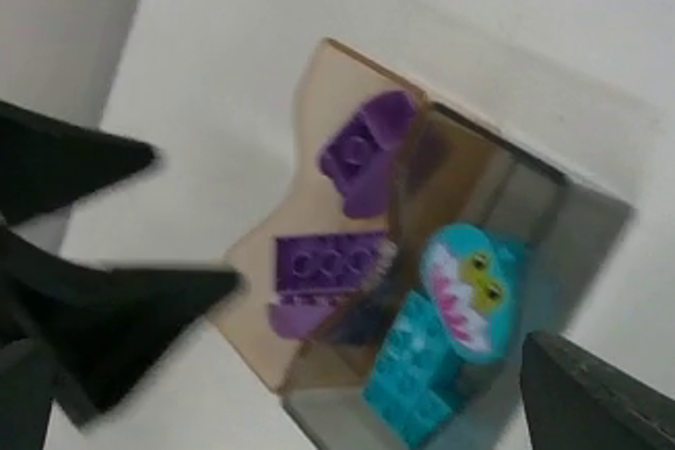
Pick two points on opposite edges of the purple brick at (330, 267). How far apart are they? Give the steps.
Actual size ≈ 3.1 cm
Opposite edges: (330, 234), (330, 294)
Size in the image = 294 - 234 = 60 px
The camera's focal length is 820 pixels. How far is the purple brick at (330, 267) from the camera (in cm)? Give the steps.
Depth = focal length * actual size / size in the image = 820 * 3.1 / 60 = 42.4 cm
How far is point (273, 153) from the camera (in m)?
0.510
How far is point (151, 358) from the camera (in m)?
0.314
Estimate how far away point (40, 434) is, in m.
0.144
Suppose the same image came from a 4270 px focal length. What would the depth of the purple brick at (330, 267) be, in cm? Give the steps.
Depth = focal length * actual size / size in the image = 4270 * 3.1 / 60 = 220.6 cm
